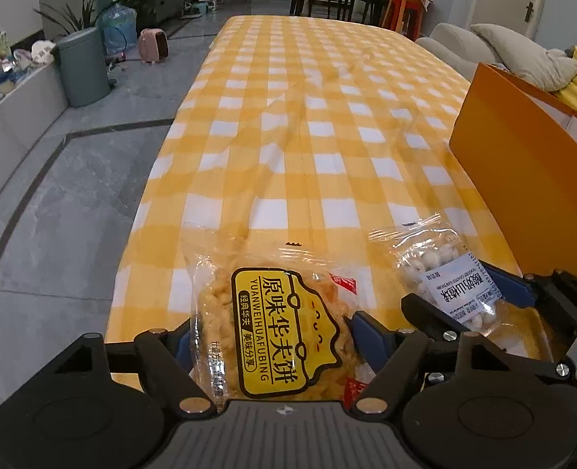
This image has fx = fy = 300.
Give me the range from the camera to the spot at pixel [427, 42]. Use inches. 37.8 inches
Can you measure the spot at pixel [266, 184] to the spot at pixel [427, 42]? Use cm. 121.2 centimetres
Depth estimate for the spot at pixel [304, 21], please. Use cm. 73.9 centimetres
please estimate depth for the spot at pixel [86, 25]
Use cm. 117.7 centimetres
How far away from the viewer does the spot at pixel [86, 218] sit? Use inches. 27.9 inches
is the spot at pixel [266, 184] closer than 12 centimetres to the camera no
